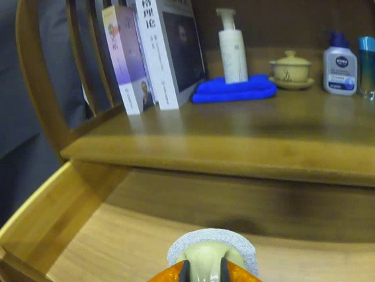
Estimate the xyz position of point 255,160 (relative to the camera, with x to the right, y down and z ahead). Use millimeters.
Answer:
(55, 17, 169)

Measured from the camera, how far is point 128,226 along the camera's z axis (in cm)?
27.2

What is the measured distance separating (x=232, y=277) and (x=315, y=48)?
0.480 metres

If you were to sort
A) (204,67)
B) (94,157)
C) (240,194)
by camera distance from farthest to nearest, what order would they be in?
(204,67)
(240,194)
(94,157)

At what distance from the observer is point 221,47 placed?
0.359 metres

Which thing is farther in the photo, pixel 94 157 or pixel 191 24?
pixel 191 24

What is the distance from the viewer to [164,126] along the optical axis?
0.281m

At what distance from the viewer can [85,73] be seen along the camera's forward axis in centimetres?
33.1

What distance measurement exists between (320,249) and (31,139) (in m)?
0.948

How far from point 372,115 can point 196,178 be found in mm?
297

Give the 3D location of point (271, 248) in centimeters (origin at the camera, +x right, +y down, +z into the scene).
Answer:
(9.0, 13.0, 19.1)

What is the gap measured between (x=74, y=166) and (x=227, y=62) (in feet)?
1.050

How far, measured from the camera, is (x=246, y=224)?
23.3 cm

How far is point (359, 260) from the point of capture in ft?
0.454

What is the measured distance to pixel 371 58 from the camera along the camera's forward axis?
0.251m

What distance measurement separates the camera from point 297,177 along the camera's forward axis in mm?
151

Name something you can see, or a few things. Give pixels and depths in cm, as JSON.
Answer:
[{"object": "saucer", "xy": [291, 84], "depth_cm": 34.4}, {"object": "countertop", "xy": [284, 135], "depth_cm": 20.0}, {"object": "wooden drawer", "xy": [99, 196], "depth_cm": 33.2}, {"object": "white-and-blue bottle", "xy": [340, 68], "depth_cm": 28.7}, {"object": "slim blue tube", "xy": [367, 67], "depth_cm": 26.5}, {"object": "folded blue cloth", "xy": [233, 89], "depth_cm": 33.5}]
